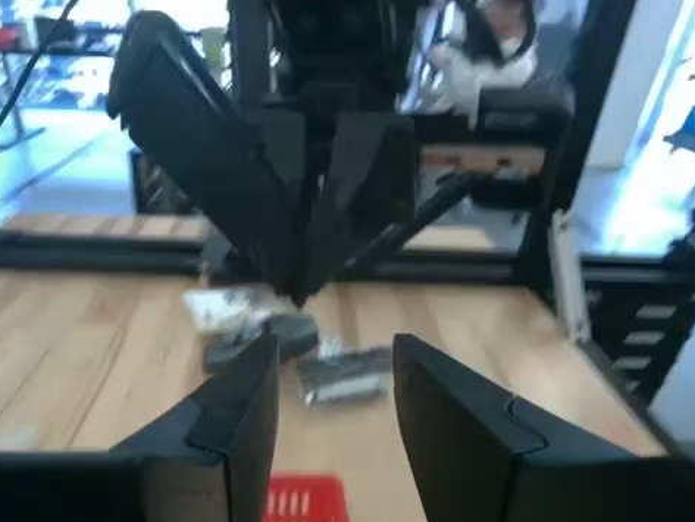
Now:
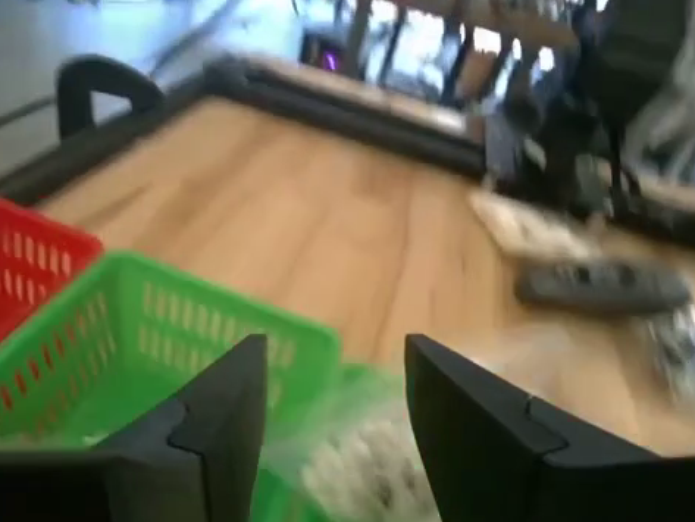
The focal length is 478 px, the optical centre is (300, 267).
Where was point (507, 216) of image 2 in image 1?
[200, 306]
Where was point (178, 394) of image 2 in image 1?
on the gripper
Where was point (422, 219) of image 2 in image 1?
[139, 327]
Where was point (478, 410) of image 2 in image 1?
on the gripper
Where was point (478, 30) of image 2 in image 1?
hidden
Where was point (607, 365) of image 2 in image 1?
hidden
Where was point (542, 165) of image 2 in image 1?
[239, 253]
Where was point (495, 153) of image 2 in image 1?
[210, 251]
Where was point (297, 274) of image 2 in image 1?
[9, 411]
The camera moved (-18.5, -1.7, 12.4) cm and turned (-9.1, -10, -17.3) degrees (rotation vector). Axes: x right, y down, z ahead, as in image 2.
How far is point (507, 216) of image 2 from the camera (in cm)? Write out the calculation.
Match in image 1: (200, 306)
Lens distortion: small
Corrected for the turn = (200, 306) rotated by (9.1, 10, 17.3) degrees = (288, 212)
Disparity in x = 288 - 507 = -219 px
Pixels from centre = 288 - 300 = -12 px
Depth = (focal length × move right - pixels from centre × move ahead) / disparity = (478 × (-18.5) - (-12) × 12.4) / (-219) = (-8843 - (-148.8)) / (-219) = -8694.2 / (-219) = 39.7 cm
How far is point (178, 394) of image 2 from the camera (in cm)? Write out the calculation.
Match in image 1: it moves with the camera, so can't triangulate
Estimated depth ≈ 7.3 cm
